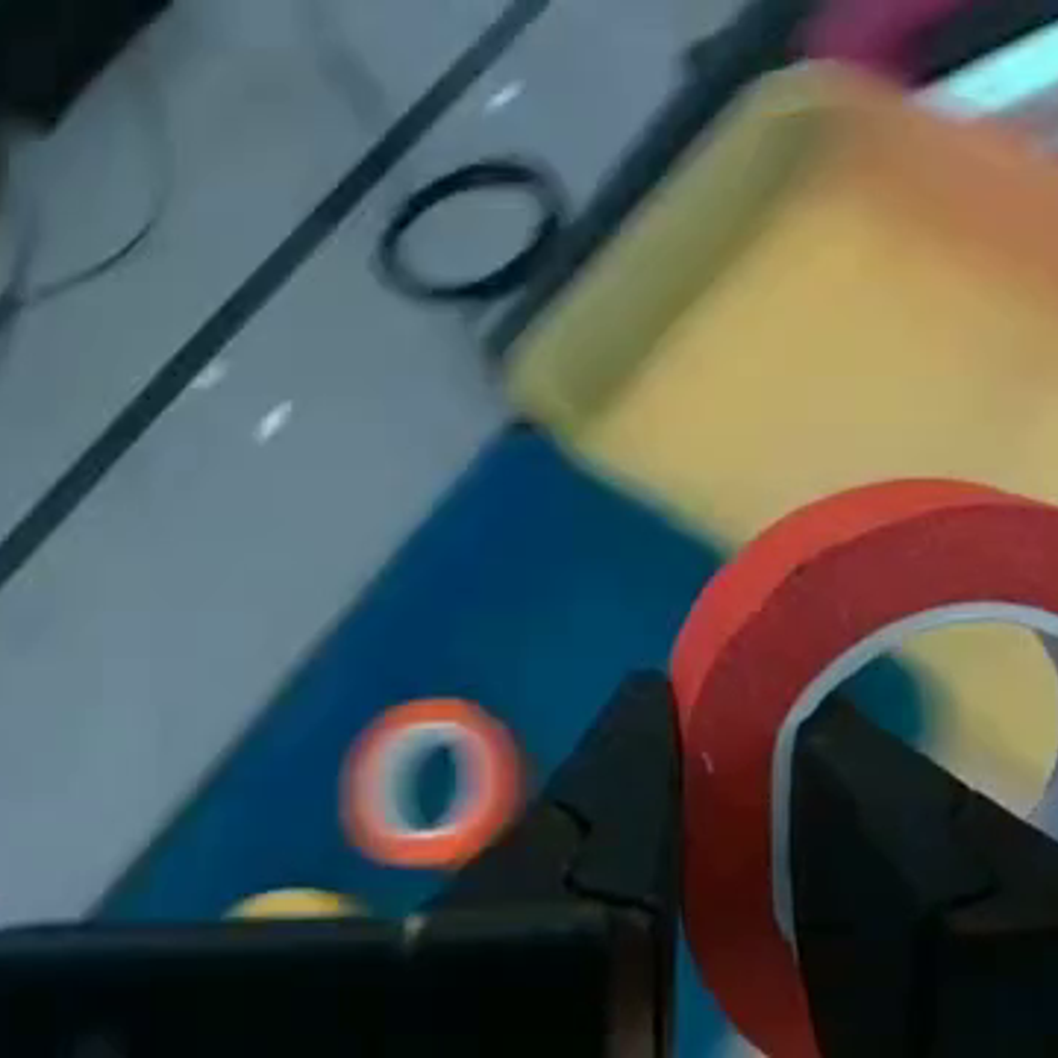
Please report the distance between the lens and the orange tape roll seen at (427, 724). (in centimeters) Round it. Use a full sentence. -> Seen from the camera, the orange tape roll seen at (427, 724) lies at a depth of 37 cm.
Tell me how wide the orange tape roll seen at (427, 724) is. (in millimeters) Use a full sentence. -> The orange tape roll seen at (427, 724) is approximately 70 mm in width.
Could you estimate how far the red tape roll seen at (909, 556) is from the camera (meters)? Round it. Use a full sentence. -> The range from the camera to the red tape roll seen at (909, 556) is 0.09 m.
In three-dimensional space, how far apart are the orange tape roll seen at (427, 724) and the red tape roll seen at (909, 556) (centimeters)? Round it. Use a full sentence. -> The Euclidean distance from the orange tape roll seen at (427, 724) to the red tape roll seen at (909, 556) measures 31 cm.
